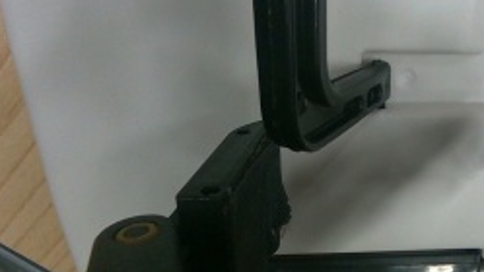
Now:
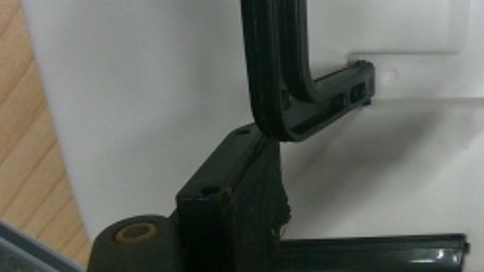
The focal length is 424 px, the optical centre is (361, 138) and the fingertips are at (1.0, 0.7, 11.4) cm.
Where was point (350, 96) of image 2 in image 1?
[367, 99]
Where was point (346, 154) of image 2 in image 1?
[358, 163]
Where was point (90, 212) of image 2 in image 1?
[72, 221]
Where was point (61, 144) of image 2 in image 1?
[39, 148]
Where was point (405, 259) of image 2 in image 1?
out of view
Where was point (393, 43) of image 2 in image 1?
[411, 42]
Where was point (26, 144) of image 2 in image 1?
[2, 146]
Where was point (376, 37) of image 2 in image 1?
[393, 35]
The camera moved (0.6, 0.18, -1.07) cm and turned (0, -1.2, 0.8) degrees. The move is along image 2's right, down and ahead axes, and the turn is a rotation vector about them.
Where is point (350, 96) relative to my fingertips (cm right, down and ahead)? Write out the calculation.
Match in image 1: (367, 99)
Lens distortion: small
With the camera's turn undone = (367, 99) rotated by (0, 1.2, -0.8) degrees = (375, 99)
Shift in x = 375 - 350 = 25 px
Pixels from centre = 375 - 361 = 14 px
Depth = (focal length × move right - pixels from centre × move ahead) / shift = (424 × 0.6 - 14 × (-1.07)) / 25 = (254.4 - (-14.98)) / 25 = 269.38 / 25 = 10.8 cm
Right of the camera = (x - centre x) × depth / focal length = (350 - 361) × 10.8 / 424 = -0.3 cm
Down from the camera = (y - centre y) × depth / focal length = (96 - 138) × 10.8 / 424 = -1.1 cm
Offset = (right, down, depth) - fingertips = (-0.3, -1.1, 10.8) - (1.0, 0.7, 11.4) = (-1.3, -1.8, -0.6) cm
Between the fingers? no
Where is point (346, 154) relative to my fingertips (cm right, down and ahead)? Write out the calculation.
Match in image 1: (358, 163)
Lens distortion: small
With the camera's turn undone = (358, 163) rotated by (0, 1.2, -0.8) degrees = (367, 163)
Shift in x = 367 - 346 = 21 px
Pixels from centre = 367 - 361 = 6 px
Depth = (focal length × move right - pixels from centre × move ahead) / shift = (424 × 0.6 - 6 × (-1.07)) / 21 = (254.4 - (-6.42)) / 21 = 260.82 / 21 = 12.4 cm
Right of the camera = (x - centre x) × depth / focal length = (346 - 361) × 12.4 / 424 = -0.4 cm
Down from the camera = (y - centre y) × depth / focal length = (154 - 138) × 12.4 / 424 = 0.5 cm
Offset = (right, down, depth) - fingertips = (-0.4, 0.5, 12.4) - (1.0, 0.7, 11.4) = (-1.4, -0.2, 1.0) cm
Between the fingers? maybe
